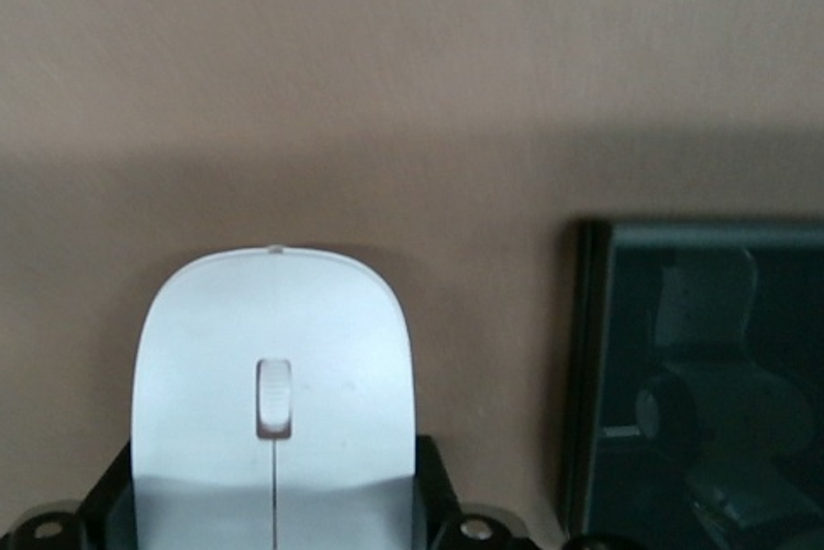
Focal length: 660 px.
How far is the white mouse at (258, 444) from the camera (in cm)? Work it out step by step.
Actual span ≈ 5.7 cm
Endpoints: (133, 444), (412, 444)
Apparent span = 412 - 133 = 279 px
Depth = focal length × actual span / apparent span = 660 × 5.7 / 279 = 13.5 cm
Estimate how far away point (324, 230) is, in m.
0.15
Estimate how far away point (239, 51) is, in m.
0.14
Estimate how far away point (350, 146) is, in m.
0.14
